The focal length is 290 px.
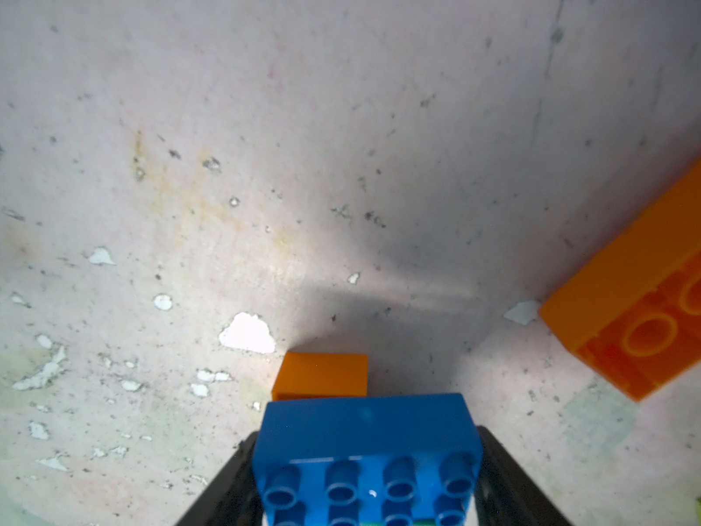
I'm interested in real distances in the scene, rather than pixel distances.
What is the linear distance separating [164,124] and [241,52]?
0.030 meters

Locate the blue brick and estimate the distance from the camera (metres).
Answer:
(364,428), 0.082 metres

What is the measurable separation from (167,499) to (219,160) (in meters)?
0.179

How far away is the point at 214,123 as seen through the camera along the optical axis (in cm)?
8.6

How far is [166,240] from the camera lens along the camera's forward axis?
10.1cm

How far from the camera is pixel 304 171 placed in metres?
0.089

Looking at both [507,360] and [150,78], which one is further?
[507,360]

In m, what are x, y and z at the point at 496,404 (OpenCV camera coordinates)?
(0.061, 0.055, 0.120)

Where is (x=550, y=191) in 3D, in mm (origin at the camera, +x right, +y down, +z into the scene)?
(59, -19, 85)

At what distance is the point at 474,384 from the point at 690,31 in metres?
0.112

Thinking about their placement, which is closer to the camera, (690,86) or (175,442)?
(690,86)

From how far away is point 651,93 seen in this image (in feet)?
0.243

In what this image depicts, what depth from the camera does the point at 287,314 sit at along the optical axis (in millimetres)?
110

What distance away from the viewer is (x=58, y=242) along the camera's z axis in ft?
0.343

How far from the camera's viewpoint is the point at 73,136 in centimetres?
9.0

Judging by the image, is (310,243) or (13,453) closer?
(310,243)

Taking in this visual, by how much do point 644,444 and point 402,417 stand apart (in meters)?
0.125

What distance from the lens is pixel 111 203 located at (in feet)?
0.320
